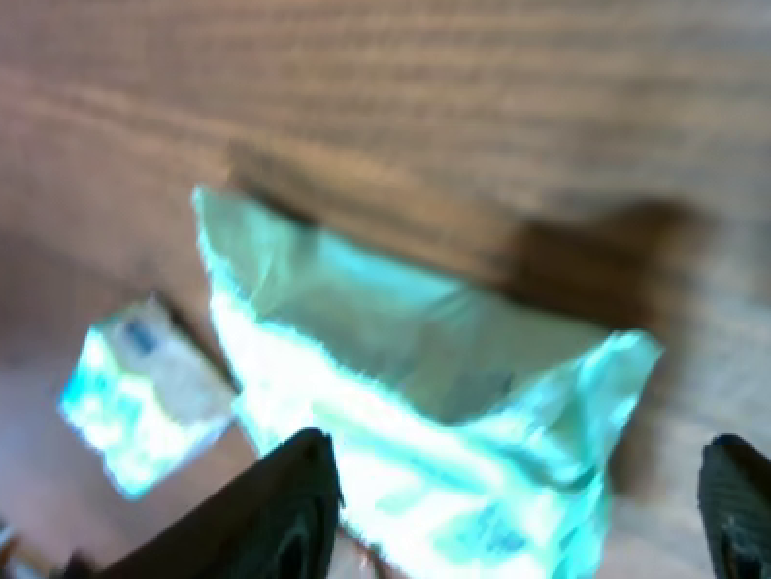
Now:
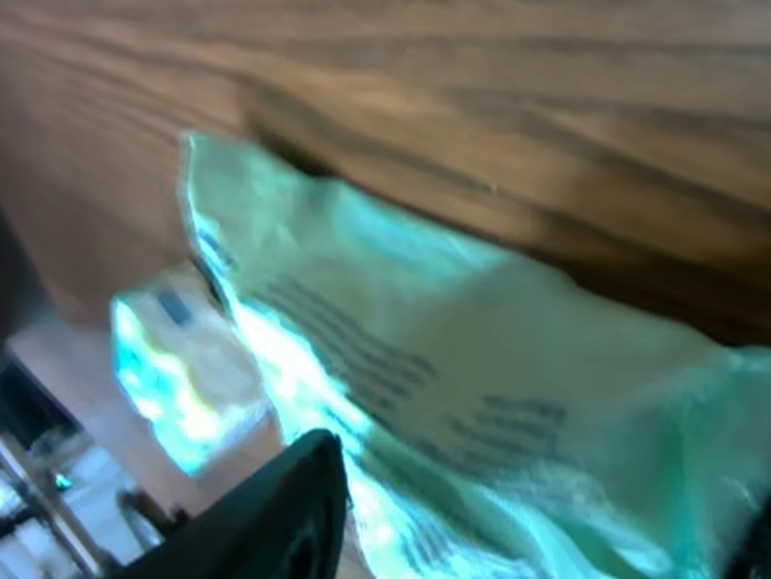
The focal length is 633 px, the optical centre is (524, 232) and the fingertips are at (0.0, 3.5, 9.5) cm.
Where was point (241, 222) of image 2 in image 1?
[250, 260]
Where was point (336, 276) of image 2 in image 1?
[330, 301]
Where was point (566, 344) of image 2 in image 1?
[505, 344]
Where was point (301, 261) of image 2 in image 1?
[300, 290]
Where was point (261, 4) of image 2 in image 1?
[263, 95]
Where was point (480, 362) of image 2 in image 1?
[445, 358]
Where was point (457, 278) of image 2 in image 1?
[425, 300]
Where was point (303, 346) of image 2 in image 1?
[316, 350]
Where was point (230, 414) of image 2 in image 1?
[193, 430]
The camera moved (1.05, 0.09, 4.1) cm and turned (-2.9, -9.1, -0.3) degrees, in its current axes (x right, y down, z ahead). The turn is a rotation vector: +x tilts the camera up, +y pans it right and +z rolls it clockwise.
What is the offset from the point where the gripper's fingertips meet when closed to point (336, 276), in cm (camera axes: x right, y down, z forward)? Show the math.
Match in image 1: (330, 301)
Lens distortion: small
With the camera's turn undone = (330, 301) rotated by (2.9, 9.1, 0.3) degrees = (436, 266)
Shift in x = 436 - 336 = 100 px
Pixels from centre = 436 - 524 = -88 px
Depth = (focal length * move right - pixels from centre * move ahead) / shift = (633 * 1.05 - (-88) * 4.1) / 100 = (664.65 - (-360.8)) / 100 = 1025.45 / 100 = 10.3 cm
Right of the camera = (x - centre x) * depth / focal length = (336 - 524) * 10.3 / 633 = -3.1 cm
Down from the camera = (y - centre y) * depth / focal length = (276 - 232) * 10.3 / 633 = 0.7 cm
From the fingertips = (right, down, depth) - fingertips = (-3.1, 0.7, 10.3) - (0.0, 3.5, 9.5) = (-3.1, -2.8, 0.8) cm
If I closed now, would that point be between the fingertips? no
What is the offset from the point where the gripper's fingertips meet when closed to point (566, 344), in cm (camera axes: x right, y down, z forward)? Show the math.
Match in image 1: (505, 344)
Lens distortion: small
With the camera's turn undone = (505, 344) rotated by (2.9, 9.1, 0.3) degrees = (605, 312)
Shift in x = 605 - 566 = 39 px
Pixels from centre = 605 - 524 = 81 px
Depth = (focal length * move right - pixels from centre * move ahead) / shift = (633 * 1.05 - 81 * 4.1) / 39 = (664.65 - 332.1) / 39 = 332.55 / 39 = 8.5 cm
Right of the camera = (x - centre x) * depth / focal length = (566 - 524) * 8.5 / 633 = 0.6 cm
Down from the camera = (y - centre y) * depth / focal length = (344 - 232) * 8.5 / 633 = 1.5 cm
From the fingertips = (right, down, depth) - fingertips = (0.6, 1.5, 8.5) - (0.0, 3.5, 9.5) = (0.6, -2.0, -1.0) cm
If I closed now, would that point be between the fingertips? no
